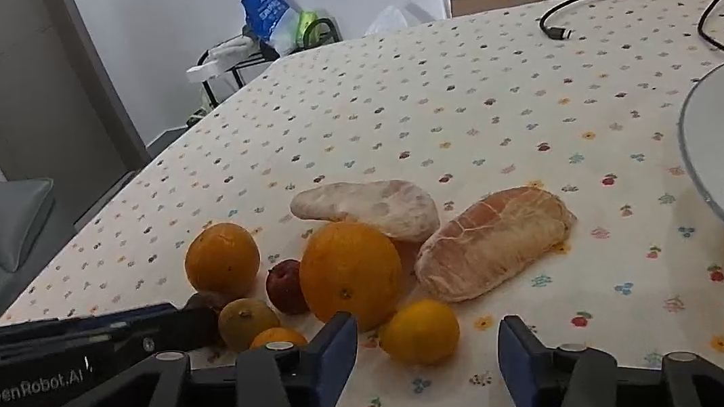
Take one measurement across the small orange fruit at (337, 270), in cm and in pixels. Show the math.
Actual size ~ 4.0 cm
Edge pixels: (301, 261), (400, 287)
Apparent size = sqrt((400 - 301)**2 + (287 - 261)**2) = 102 px
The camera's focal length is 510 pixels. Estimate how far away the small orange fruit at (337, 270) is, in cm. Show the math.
Depth = focal length * actual size / apparent size = 510 * 4.0 / 102 = 20.0 cm
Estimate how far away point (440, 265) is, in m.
0.202
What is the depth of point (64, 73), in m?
2.089
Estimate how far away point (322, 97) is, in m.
0.445
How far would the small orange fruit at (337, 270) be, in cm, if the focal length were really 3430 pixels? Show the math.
Depth = focal length * actual size / apparent size = 3430 * 4.0 / 102 = 134.5 cm
